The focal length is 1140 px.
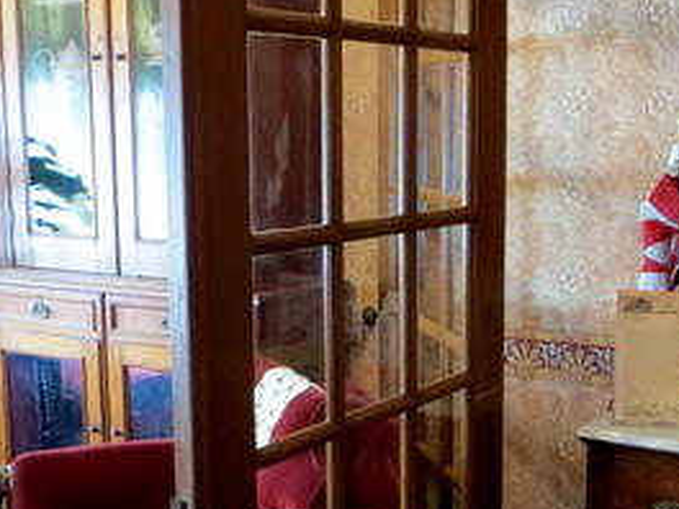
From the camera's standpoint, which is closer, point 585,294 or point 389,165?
point 389,165

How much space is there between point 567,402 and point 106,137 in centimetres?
154

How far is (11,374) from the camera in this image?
144 inches

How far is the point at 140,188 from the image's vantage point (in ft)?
11.1

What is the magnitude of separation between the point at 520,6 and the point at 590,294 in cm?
73

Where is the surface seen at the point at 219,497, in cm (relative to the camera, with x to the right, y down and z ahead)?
(-17, 35, 164)

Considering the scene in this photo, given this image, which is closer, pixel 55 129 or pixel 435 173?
pixel 435 173

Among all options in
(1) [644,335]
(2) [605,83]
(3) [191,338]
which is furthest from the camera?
(2) [605,83]

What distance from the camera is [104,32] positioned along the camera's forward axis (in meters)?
3.39

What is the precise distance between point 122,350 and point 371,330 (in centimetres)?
160

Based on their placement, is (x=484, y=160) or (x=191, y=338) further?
(x=484, y=160)

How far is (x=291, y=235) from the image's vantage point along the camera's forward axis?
5.69 ft

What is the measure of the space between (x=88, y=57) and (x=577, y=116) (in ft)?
4.89

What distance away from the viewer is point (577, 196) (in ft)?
9.05

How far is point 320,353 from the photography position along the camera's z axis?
72.1 inches

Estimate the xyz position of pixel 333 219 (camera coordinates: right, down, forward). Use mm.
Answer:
(-8, -54, 1815)

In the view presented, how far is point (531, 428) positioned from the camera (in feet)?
9.57

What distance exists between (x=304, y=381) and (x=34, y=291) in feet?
6.16

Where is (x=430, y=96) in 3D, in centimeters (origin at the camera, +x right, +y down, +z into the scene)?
(16, -28, 204)

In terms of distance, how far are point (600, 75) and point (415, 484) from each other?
3.82ft

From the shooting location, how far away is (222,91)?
159 cm

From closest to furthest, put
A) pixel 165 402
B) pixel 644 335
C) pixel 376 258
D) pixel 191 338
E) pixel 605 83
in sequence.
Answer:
1. pixel 191 338
2. pixel 376 258
3. pixel 644 335
4. pixel 605 83
5. pixel 165 402

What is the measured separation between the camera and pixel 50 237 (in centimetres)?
359
